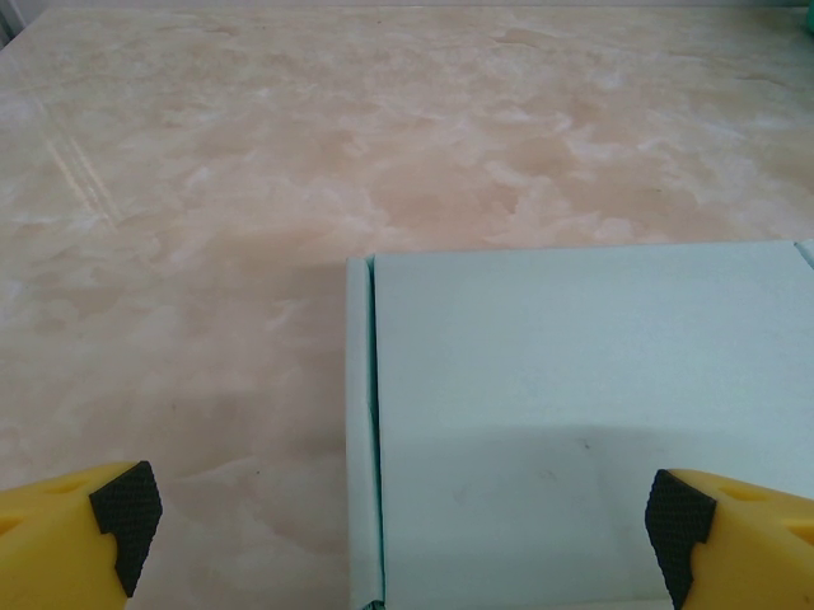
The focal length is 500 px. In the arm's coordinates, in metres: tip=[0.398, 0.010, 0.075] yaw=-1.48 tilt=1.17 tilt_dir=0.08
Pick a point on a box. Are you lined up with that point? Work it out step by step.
Box: pixel (527, 384)
Where the gripper would land, going straight down: (400, 524)
Gap right in the image ~ 0.032 m
Gap up in the image ~ 0.035 m
Image right, in the arm's axes = (cos(yaw), sin(yaw)) = (cos(-1.48), sin(-1.48)) = (0.091, -0.996)
Image up, in the arm's axes = (-sin(yaw), cos(yaw)) = (0.996, 0.091)
Move = gap right * image right + gap up * image up = 0.032 * (0.091, -0.996) + 0.035 * (0.996, 0.091) = (0.038, -0.029) m
Goal = tip + move = (0.398, 0.010) + (0.038, -0.029) = (0.436, -0.019) m
Length of the move = sqrt(0.038**2 + (-0.029)**2) = 0.048 m
Lined up (within 0.02 m)? 0.048 >= 0.02, so no
